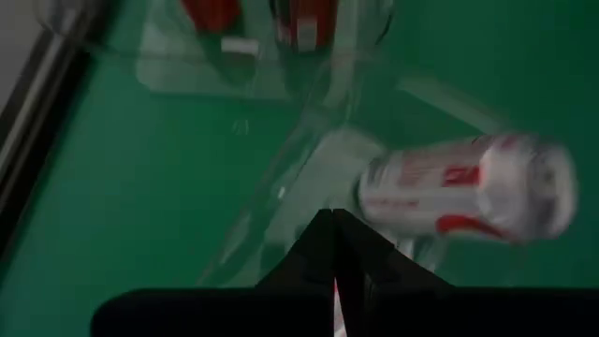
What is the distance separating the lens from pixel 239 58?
32.0 centimetres

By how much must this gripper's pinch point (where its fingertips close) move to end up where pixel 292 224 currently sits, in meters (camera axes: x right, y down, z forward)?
(-0.019, 0.031, 0.177)

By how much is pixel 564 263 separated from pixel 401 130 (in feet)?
0.624

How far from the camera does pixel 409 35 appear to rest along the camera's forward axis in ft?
1.042

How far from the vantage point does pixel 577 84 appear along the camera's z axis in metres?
0.300

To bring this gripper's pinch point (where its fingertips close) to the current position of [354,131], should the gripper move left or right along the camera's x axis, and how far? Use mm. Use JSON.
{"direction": "right", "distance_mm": 42}

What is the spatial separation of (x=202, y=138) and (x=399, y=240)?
0.699ft

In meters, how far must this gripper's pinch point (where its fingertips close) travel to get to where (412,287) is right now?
0.055

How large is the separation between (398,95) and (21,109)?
0.380 metres

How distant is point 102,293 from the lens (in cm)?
28.3

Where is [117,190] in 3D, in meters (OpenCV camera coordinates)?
(-0.184, 0.019, 0.300)

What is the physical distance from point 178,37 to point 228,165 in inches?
6.04

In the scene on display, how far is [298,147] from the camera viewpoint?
0.299 metres

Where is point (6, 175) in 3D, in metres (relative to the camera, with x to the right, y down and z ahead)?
(-0.290, 0.004, 0.295)

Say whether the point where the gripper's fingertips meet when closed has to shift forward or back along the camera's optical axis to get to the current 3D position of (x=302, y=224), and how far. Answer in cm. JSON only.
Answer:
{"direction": "forward", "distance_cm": 17.5}

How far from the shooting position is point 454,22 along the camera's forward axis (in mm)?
318

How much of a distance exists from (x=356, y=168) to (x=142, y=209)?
0.212 m

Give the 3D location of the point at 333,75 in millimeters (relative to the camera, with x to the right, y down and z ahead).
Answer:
(33, -99, 312)

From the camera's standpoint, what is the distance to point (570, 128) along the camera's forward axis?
0.293m

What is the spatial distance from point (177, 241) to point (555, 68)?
414 millimetres

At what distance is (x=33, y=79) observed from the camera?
30.7cm

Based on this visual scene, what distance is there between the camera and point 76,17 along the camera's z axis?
0.324 metres
